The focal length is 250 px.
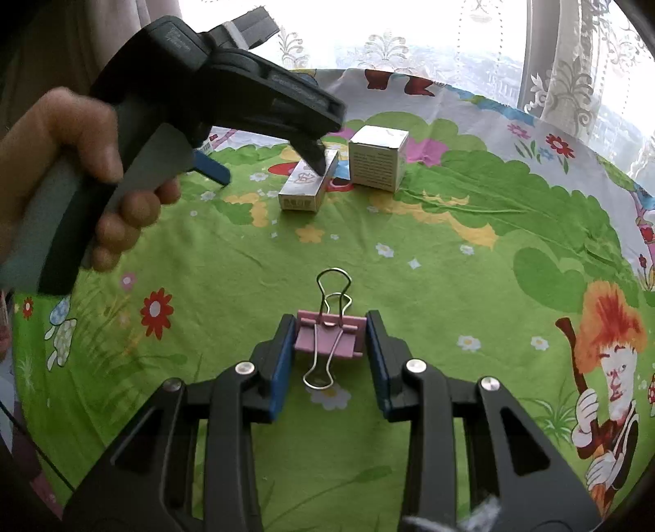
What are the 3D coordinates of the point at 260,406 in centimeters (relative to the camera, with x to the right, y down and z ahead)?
(-2.0, 4.4, 6.2)

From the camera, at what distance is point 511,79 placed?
22.3cm

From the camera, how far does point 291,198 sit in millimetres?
187

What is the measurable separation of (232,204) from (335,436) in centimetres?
19.7

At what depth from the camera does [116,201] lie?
0.083 m

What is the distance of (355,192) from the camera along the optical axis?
20.4cm

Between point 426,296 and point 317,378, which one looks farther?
point 426,296

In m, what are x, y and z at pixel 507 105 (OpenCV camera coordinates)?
(0.235, -0.200, 0.228)

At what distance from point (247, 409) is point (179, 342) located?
95 millimetres

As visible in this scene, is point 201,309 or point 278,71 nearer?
point 278,71

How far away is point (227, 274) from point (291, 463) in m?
0.122

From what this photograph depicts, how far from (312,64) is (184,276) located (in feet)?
1.276

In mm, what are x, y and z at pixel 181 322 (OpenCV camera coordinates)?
(-95, 43, 137)

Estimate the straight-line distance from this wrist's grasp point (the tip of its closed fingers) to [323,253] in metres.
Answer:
0.051

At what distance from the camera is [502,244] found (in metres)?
0.153

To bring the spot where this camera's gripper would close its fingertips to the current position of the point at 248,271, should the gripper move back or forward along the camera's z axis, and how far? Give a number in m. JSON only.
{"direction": "forward", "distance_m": 0.031}

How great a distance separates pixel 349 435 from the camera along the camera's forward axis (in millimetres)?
92

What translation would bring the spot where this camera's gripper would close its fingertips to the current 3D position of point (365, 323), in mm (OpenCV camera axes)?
(15, -6, -18)

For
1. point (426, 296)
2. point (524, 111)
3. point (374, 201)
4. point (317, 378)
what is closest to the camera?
point (317, 378)

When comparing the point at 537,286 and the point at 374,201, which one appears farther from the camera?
the point at 374,201

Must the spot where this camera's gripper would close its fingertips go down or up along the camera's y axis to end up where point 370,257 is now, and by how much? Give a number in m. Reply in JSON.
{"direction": "up", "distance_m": 0.035}

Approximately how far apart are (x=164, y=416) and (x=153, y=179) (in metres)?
0.106

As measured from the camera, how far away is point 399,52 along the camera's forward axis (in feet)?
0.872

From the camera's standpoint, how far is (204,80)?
8.2 centimetres

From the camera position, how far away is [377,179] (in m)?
0.196

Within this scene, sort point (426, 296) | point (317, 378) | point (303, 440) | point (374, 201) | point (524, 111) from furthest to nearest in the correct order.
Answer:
1. point (524, 111)
2. point (374, 201)
3. point (426, 296)
4. point (317, 378)
5. point (303, 440)

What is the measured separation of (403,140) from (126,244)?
0.650ft
